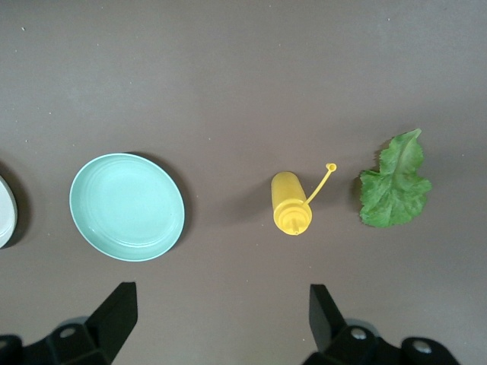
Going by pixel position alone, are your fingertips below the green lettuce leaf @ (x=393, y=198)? yes
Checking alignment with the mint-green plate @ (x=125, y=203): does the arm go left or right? left
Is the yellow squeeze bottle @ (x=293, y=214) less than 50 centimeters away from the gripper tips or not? yes
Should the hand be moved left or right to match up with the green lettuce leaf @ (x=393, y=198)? right
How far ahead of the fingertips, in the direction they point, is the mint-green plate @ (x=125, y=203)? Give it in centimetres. 35.7 centimeters
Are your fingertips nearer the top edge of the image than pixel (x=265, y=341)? yes
